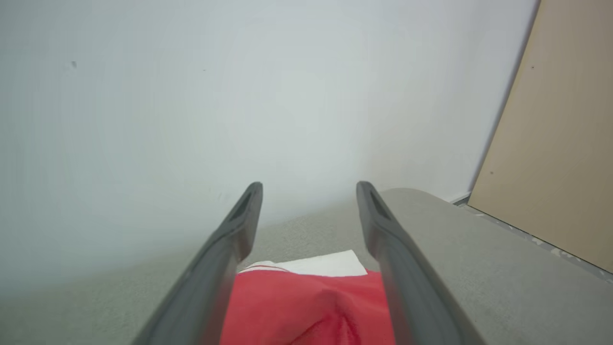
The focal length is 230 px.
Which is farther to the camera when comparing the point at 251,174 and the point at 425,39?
the point at 425,39

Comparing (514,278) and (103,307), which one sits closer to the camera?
(103,307)

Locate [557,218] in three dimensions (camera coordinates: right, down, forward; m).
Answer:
(1.042, 0.146, 0.901)

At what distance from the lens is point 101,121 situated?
32.3 cm

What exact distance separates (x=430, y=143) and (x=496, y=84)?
1.470 feet

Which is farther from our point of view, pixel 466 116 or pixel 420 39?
pixel 466 116

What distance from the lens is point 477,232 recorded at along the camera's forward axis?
465 mm

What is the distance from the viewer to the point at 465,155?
1.026 m

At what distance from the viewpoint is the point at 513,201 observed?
3.440 feet

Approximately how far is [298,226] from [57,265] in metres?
0.398

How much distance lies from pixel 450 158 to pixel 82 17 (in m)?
1.144

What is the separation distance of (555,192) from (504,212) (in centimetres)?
23.9

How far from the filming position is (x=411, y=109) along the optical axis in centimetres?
70.4

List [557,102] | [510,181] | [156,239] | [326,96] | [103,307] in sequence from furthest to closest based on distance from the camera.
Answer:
[510,181], [557,102], [326,96], [156,239], [103,307]

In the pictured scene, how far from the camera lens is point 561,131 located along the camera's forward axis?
34.25 inches

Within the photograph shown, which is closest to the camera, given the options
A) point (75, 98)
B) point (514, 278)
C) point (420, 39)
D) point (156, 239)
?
point (75, 98)

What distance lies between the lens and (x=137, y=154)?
14.28 inches

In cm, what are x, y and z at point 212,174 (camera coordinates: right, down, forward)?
(-18.0, -1.6, 44.4)

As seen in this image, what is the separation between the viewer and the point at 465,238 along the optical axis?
1.423 ft

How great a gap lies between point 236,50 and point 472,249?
53.8 cm

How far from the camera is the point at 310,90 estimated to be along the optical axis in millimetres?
493

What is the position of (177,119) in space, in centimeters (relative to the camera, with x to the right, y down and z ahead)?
(-21.2, -10.5, 37.7)

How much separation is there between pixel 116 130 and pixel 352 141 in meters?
0.497
